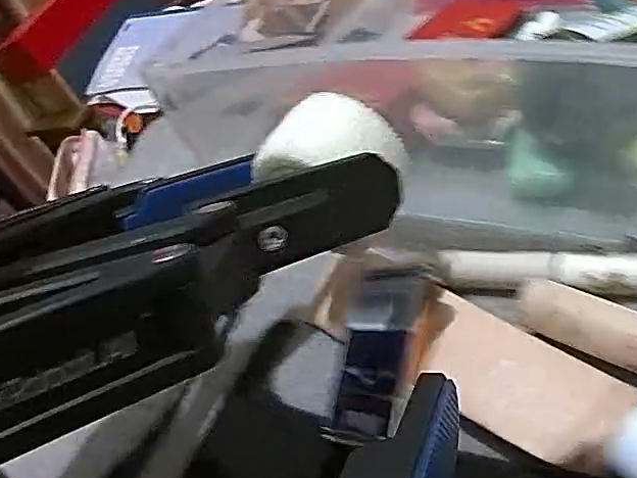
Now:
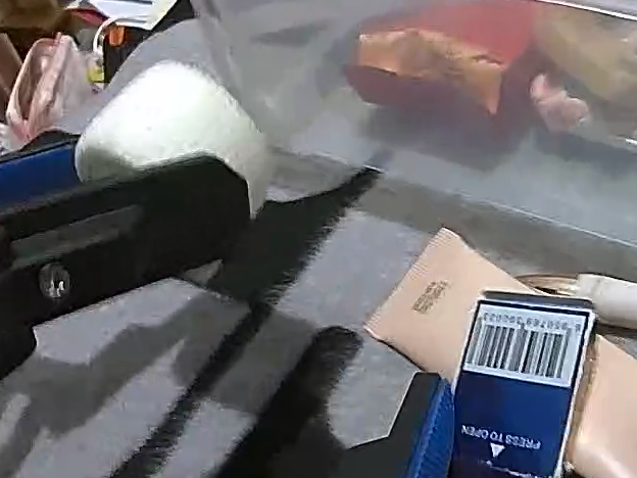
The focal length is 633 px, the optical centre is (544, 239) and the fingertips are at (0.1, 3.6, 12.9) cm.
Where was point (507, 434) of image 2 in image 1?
[378, 372]
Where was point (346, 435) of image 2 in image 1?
[291, 399]
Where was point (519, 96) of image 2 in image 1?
[404, 124]
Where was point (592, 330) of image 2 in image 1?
[435, 290]
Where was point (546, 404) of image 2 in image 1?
[392, 344]
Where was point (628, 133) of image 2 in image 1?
[485, 136]
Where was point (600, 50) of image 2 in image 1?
[454, 78]
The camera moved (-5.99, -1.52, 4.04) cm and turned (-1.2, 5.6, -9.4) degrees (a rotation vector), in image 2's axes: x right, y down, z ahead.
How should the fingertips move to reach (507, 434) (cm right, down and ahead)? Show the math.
Same point in image 1: (378, 372)
Lens distortion: small
With the camera's turn undone = (378, 372) rotated by (1.2, -5.6, 9.4) degrees = (292, 328)
Disparity in x = 292 - 507 = -215 px
Pixels from centre = 292 - 544 = -252 px
Depth = (focal length × move right - pixels from centre × move ahead) / disparity = (633 × (-5.99) - (-252) × 4.04) / (-215) = (-3791.67 - (-1018.08)) / (-215) = -2773.59 / (-215) = 12.9 cm
Right of the camera = (x - centre x) × depth / focal length = (507 - 544) × 12.9 / 633 = -0.8 cm
Down from the camera = (y - centre y) × depth / focal length = (434 - 239) × 12.9 / 633 = 4.0 cm
Offset = (right, down, depth) - fingertips = (-0.8, 4.0, 12.9) - (0.1, 3.6, 12.9) = (-0.9, 0.4, 0.0) cm
Would closing now pinch that exact spot? yes
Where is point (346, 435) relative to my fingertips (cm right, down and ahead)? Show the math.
Same point in image 1: (291, 399)
Lens distortion: too large to triangulate
Depth by eye ≈ 13.4 cm
Right of the camera ≈ -4.5 cm
Down from the camera ≈ 4.5 cm
Offset = (right, down, depth) - fingertips = (-4.5, 4.5, 13.4) - (0.1, 3.6, 12.9) = (-4.6, 0.9, 0.5) cm
Would closing now pinch that exact spot? maybe
